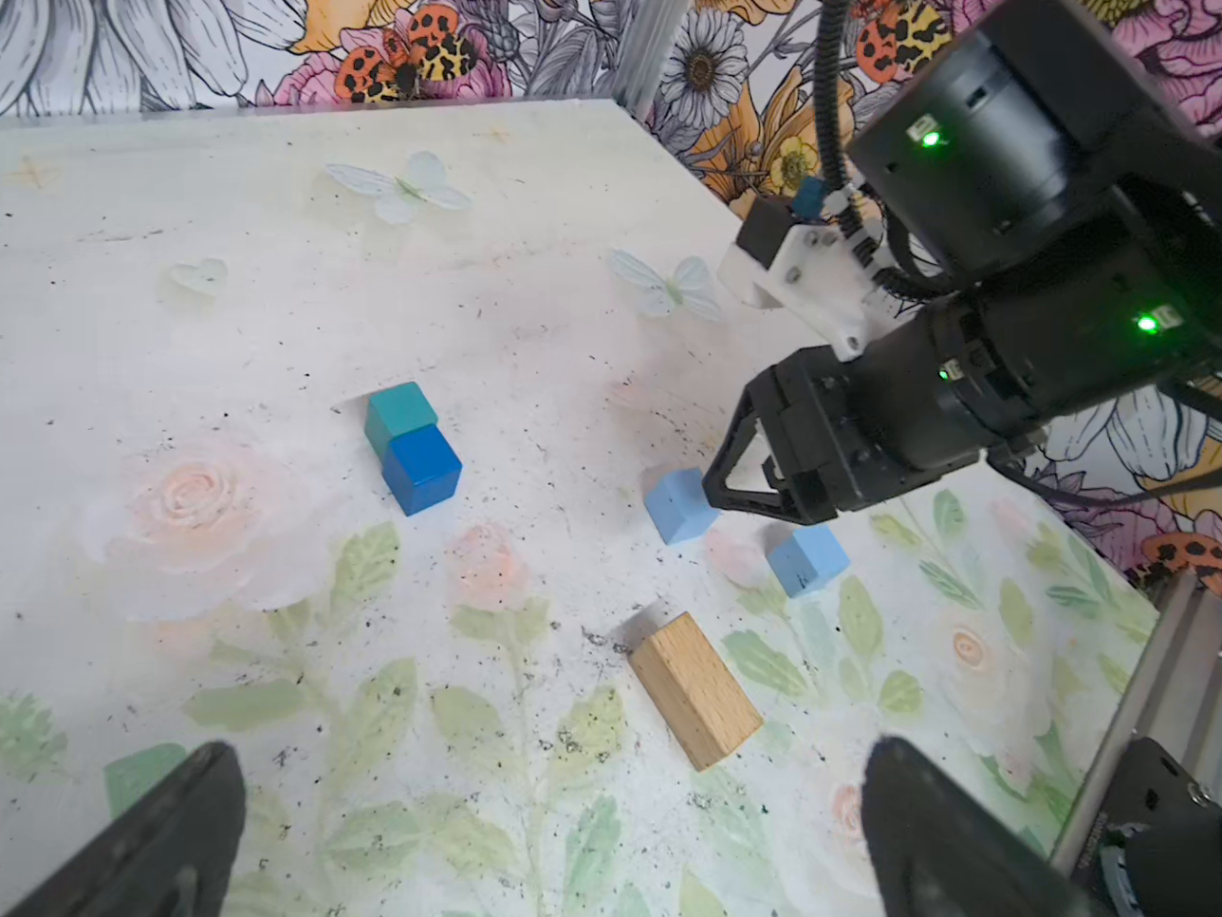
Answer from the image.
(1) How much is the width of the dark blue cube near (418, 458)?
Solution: 39 mm
